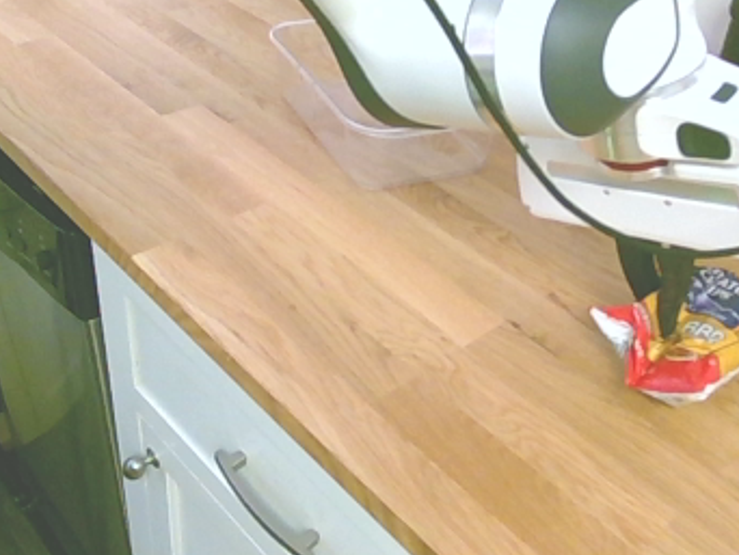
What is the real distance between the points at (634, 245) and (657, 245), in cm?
1.9
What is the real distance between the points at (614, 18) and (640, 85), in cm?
4.4
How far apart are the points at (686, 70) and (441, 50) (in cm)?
15.2
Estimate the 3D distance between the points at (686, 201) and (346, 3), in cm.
24.8
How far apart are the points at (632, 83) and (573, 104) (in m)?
0.04
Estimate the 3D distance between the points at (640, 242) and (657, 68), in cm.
18.6
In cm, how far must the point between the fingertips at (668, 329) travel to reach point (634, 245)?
8.5
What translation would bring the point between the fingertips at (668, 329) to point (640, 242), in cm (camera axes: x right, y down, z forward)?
-3.6, -6.4, -4.7
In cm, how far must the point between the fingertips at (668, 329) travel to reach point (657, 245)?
8.8
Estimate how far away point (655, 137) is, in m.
0.50
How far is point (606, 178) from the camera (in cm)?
57.4
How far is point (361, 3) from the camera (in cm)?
45.7
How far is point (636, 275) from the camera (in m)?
0.61
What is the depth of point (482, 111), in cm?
44.3
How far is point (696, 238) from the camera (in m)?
0.55
